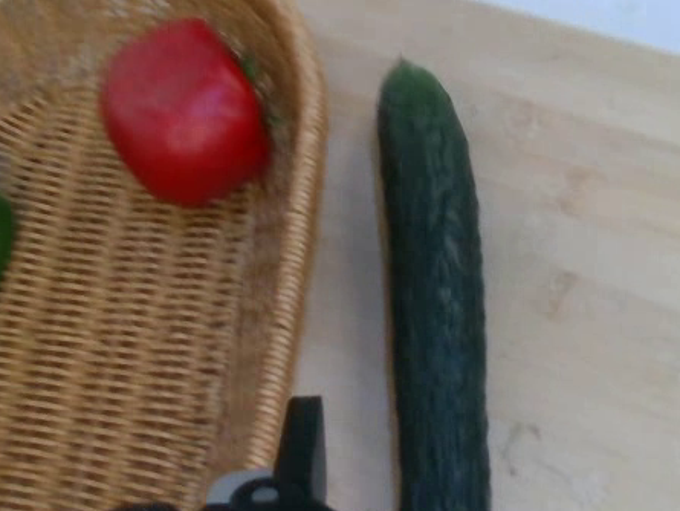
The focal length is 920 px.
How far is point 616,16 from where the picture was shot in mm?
460

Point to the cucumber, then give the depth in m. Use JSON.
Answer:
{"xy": [437, 340], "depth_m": 0.346}

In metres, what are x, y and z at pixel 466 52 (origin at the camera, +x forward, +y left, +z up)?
(0.451, -0.062, 0.099)

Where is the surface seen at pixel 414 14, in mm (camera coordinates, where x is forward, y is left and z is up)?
(466, -38, 121)

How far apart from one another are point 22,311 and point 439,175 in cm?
19.8

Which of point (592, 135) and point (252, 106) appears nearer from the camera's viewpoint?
point (252, 106)

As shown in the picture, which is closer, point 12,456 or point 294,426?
point 294,426

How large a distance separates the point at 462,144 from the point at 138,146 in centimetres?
13.4

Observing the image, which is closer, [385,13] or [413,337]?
[413,337]

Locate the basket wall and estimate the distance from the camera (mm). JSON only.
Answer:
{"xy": [284, 265], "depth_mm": 328}

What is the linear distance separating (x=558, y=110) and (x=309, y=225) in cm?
15.5

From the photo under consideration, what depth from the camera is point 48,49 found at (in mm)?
467

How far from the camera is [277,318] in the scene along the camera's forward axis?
32.0cm

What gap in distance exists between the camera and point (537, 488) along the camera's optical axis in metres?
0.361

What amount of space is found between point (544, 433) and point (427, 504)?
0.241 ft

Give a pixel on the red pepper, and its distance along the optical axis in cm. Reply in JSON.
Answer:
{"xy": [182, 110], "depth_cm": 37.1}

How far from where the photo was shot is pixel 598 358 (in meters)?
0.378

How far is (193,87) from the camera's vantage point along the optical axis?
0.373 metres

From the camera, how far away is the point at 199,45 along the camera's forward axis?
38.0 cm

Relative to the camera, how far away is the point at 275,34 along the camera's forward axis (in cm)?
38.5
